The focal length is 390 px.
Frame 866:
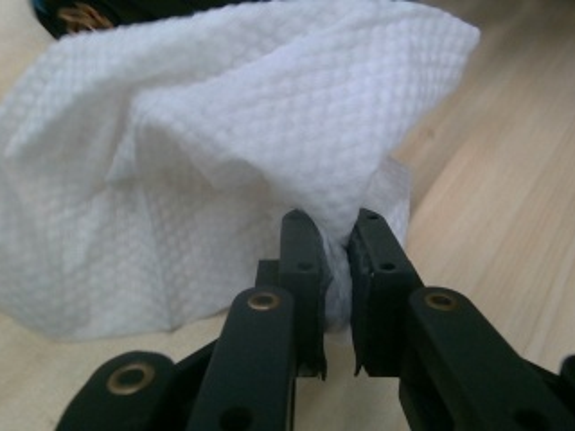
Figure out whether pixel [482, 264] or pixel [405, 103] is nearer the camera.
pixel [405, 103]
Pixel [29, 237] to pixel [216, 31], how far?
approx. 2.7 in
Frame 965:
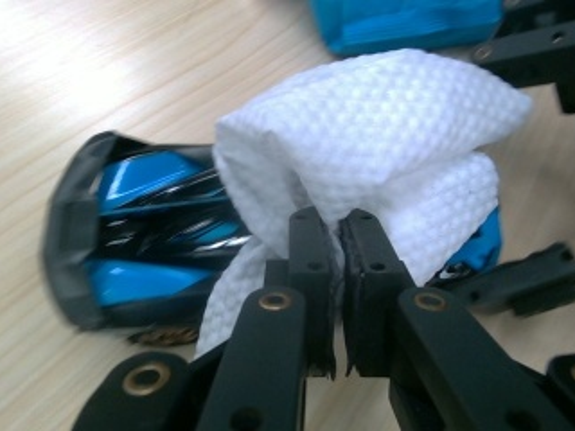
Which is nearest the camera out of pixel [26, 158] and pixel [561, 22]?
pixel [561, 22]
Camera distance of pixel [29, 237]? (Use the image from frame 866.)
approx. 3.8 in
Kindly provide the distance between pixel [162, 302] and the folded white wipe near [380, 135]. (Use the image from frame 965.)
approx. 2.8 in
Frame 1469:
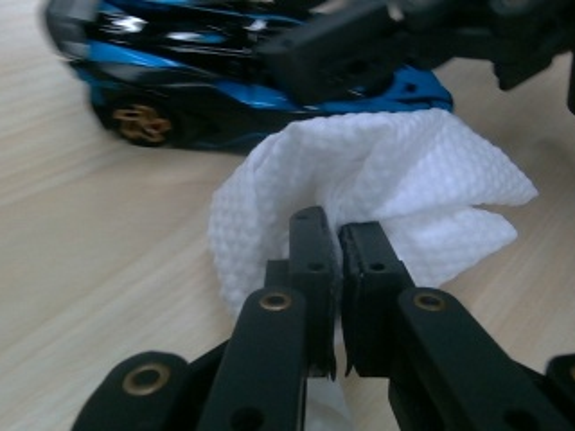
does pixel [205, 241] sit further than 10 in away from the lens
no
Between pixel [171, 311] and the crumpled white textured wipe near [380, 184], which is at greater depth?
pixel [171, 311]
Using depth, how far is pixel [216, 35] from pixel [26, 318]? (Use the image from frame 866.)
approx. 3.3 in
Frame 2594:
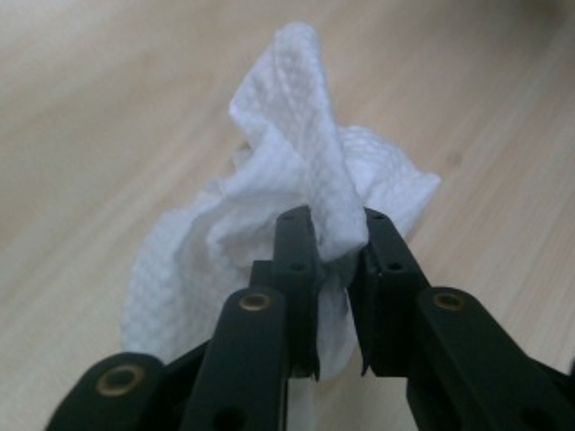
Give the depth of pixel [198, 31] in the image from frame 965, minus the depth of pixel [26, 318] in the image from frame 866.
4.9 in
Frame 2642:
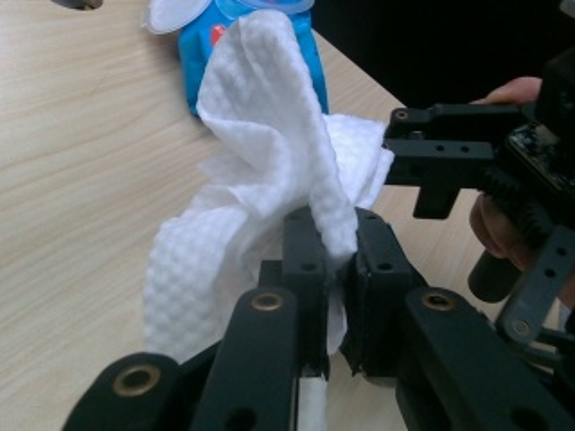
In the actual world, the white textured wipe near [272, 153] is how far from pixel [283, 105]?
approx. 0.5 in
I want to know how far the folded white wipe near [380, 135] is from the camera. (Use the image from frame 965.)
approx. 3.4 in
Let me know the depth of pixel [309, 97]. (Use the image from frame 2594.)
approx. 4.0 in
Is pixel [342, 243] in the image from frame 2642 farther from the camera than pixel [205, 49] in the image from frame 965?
no
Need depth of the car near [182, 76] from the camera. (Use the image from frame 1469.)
approx. 4.8 in
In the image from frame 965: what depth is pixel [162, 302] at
approx. 4.2 in
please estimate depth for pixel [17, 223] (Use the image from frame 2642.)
approx. 8.1 in
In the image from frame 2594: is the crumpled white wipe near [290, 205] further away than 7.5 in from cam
no
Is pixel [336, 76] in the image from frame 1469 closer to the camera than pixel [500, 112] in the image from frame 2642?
yes
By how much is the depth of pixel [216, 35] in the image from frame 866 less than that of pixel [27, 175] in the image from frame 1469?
1.3 in
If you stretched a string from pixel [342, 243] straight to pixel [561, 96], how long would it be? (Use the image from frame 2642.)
approx. 3.9 in
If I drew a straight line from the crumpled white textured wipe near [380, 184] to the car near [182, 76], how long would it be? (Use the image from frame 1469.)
approx. 3.0 in
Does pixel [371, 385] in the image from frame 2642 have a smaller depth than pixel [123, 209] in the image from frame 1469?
no
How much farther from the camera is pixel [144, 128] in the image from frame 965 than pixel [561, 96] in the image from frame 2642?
2.1 in
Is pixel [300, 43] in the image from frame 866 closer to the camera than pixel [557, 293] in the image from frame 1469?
yes
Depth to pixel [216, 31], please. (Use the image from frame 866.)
approx. 3.5 in
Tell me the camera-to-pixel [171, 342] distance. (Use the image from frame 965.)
approx. 4.7 in
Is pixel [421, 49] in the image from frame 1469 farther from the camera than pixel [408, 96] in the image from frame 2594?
no
